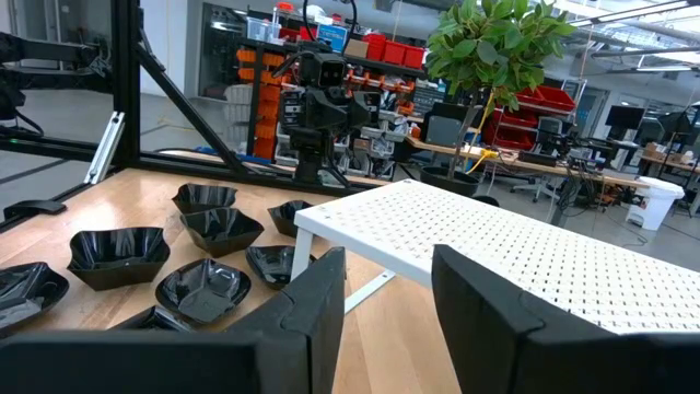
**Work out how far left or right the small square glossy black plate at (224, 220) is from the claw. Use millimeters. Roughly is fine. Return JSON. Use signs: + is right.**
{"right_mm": -193}

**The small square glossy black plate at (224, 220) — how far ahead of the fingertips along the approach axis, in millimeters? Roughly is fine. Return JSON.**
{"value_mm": 364}

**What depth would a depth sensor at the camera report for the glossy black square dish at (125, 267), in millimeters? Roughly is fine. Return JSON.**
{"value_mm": 350}

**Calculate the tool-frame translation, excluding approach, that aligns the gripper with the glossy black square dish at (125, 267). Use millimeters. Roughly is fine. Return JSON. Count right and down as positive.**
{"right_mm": -239, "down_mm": 132}

